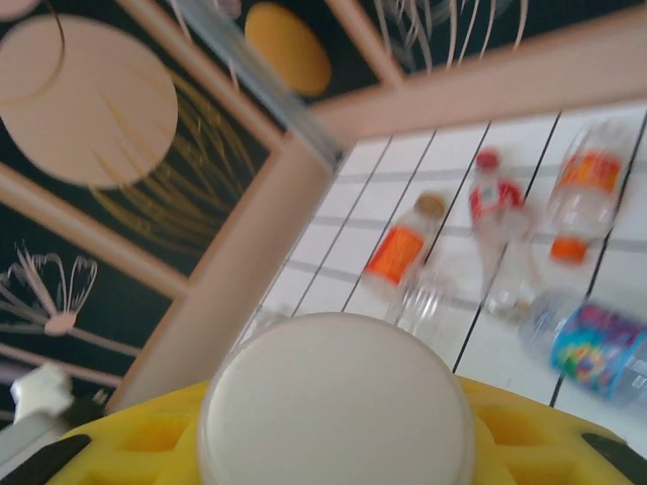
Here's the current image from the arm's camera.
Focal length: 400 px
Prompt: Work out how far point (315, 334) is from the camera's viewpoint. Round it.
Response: About 3 inches from the camera.

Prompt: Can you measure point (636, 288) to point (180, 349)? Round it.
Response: I get 27 inches.

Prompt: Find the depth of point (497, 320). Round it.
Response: Depth: 17 inches.

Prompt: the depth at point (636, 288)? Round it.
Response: About 14 inches from the camera.

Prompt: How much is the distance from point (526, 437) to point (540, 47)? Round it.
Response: approx 22 inches

